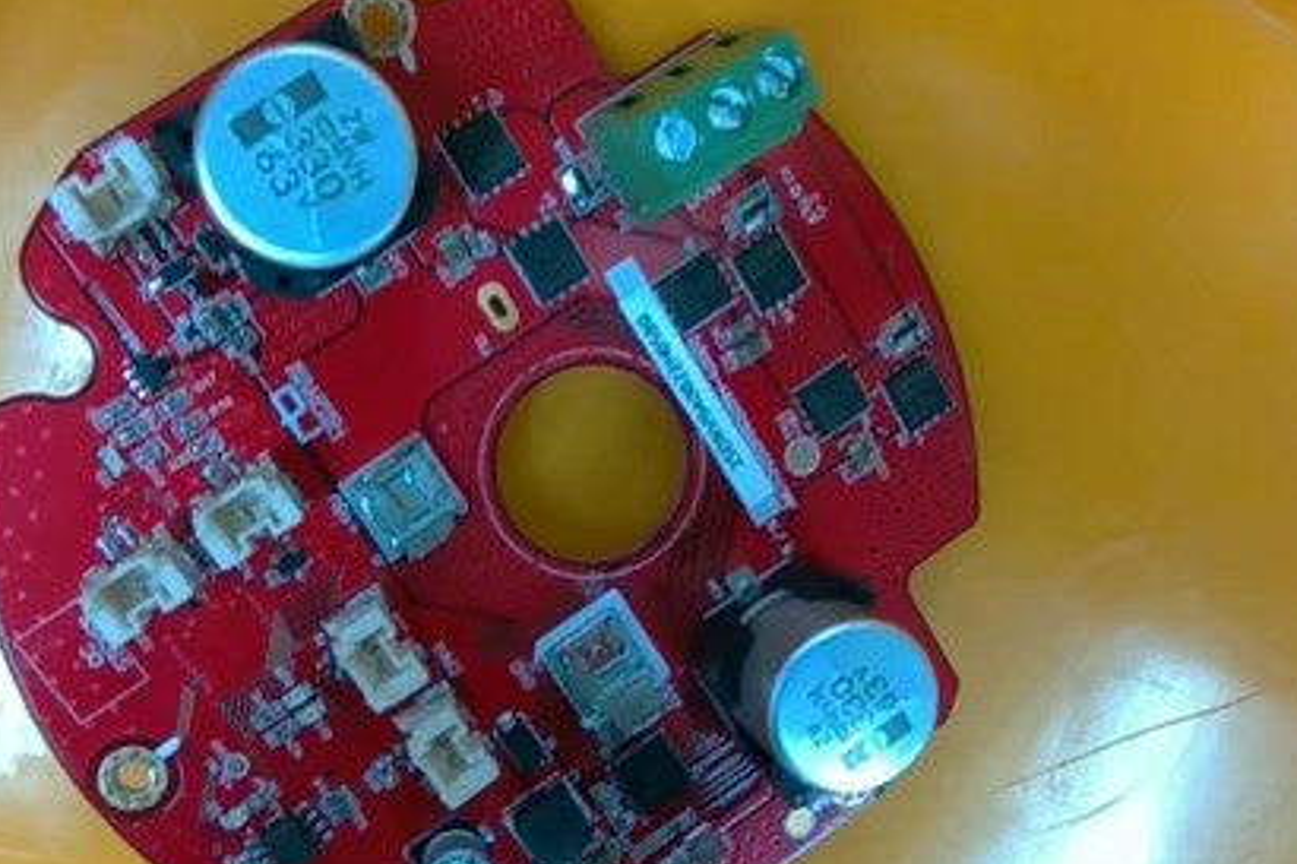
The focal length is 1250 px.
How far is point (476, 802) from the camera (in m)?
0.118
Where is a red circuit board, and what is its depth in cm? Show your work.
Position in the image: (245, 707)
Edges: (77, 779), (882, 197)
Apparent size = √((882 - 77)² + (779 - 197)²) = 993 px
Actual size ≈ 9.0 cm
Distance from the camera = focal length × actual size / apparent size = 1250 × 9.0 / 993 = 11.3 cm
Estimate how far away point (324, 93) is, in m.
0.088
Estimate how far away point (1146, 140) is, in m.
0.119
